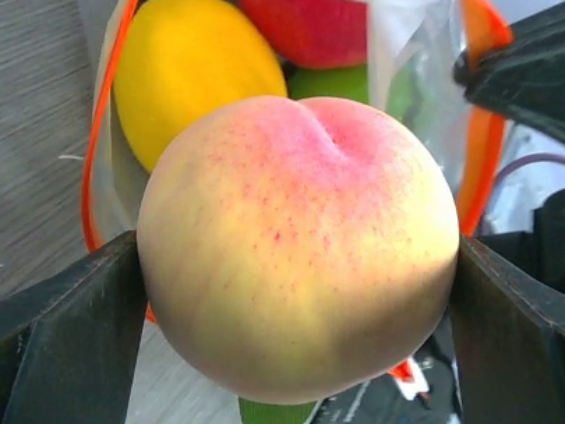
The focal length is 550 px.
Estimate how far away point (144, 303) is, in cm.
14.5
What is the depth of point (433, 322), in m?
0.125
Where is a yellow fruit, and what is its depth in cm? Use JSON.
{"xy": [194, 56], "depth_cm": 19.8}
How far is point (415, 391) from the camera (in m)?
0.353
